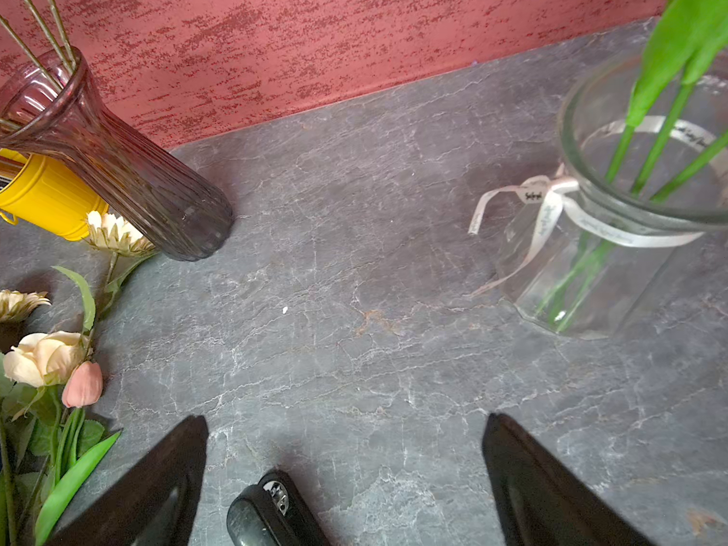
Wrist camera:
**Question:** With respect to the gripper, is the pink tulip located on the left or on the right?
**Answer:** left

**Question:** The pink tulip — depth?
**Answer:** 14 inches

